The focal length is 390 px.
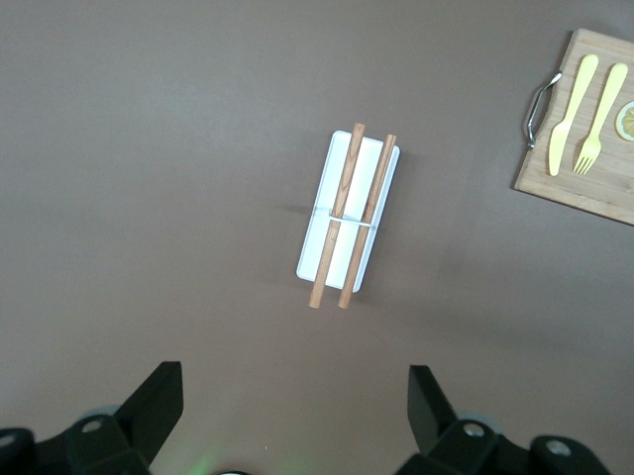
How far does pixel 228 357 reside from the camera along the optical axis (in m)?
0.660

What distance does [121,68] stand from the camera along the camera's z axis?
59.4 cm

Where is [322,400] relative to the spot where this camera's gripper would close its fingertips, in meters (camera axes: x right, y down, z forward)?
(0.014, 0.213, 0.500)

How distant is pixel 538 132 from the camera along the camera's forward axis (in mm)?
570

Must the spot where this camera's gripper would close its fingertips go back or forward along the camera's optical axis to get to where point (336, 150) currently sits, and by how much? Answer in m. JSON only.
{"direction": "forward", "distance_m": 0.428}

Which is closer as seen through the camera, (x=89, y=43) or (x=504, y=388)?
(x=89, y=43)

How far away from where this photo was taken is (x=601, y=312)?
0.617 metres

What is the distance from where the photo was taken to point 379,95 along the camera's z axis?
583mm

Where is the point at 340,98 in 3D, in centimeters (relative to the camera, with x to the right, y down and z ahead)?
(3.1, -21.9, 58.6)

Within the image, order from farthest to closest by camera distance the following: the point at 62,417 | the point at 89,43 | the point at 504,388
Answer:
the point at 62,417
the point at 504,388
the point at 89,43

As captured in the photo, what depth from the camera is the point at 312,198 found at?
611mm

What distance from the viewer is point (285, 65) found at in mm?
583

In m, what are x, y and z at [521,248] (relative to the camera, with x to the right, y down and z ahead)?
(0.321, 0.011, 0.608)

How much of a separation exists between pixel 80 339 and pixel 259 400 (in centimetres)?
33.1

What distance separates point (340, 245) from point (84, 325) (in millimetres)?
468

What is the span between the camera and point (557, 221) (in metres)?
0.598

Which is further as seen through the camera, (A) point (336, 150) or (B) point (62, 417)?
(B) point (62, 417)

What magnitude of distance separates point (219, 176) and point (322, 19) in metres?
0.285

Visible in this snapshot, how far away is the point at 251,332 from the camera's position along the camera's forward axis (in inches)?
25.63

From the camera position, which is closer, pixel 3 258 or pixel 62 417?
pixel 3 258

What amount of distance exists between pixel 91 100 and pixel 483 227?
65.3cm

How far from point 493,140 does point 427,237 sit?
0.585 ft

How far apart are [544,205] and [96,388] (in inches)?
32.29

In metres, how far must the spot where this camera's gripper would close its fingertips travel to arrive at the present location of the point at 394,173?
0.484

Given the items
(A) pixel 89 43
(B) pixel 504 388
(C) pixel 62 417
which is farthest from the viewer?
(C) pixel 62 417

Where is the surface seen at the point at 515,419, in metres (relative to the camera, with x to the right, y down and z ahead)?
(0.335, 0.304, 0.652)

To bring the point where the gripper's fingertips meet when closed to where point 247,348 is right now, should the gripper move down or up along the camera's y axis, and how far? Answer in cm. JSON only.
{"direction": "down", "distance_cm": 12.1}
